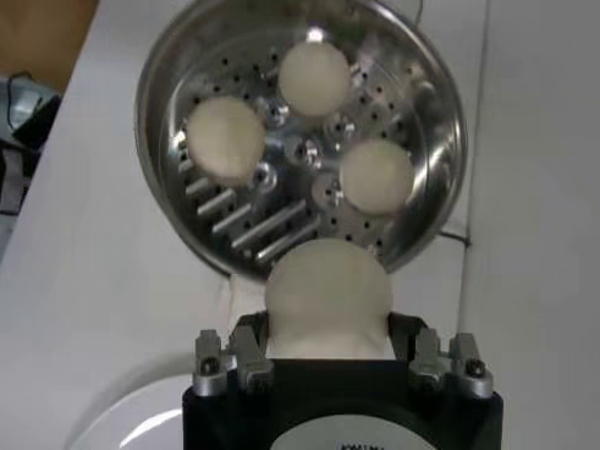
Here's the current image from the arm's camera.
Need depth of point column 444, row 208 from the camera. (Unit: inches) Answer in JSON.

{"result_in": 13.7}

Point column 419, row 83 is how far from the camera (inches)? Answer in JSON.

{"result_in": 16.1}

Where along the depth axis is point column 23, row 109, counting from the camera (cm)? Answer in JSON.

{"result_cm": 109.3}

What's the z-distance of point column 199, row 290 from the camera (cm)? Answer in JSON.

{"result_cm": 51.8}

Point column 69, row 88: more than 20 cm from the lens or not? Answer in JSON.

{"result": true}

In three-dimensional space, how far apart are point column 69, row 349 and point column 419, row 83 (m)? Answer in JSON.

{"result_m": 0.502}

